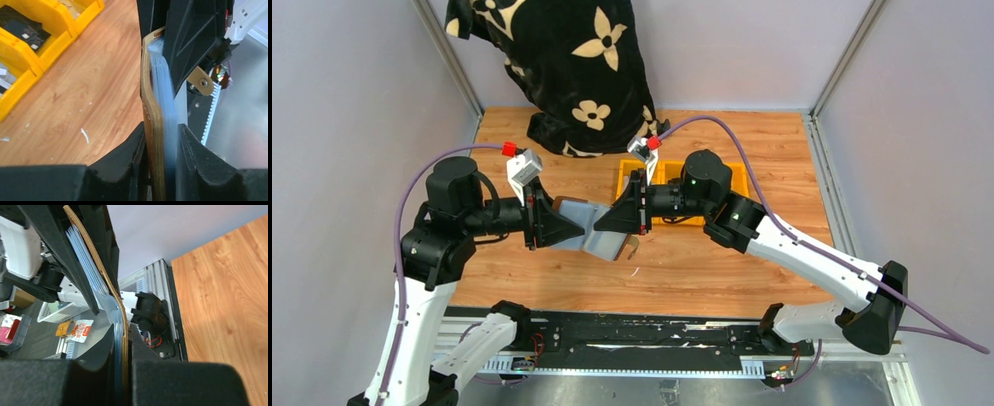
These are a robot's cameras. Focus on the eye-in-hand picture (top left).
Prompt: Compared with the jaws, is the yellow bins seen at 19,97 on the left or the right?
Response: Left.

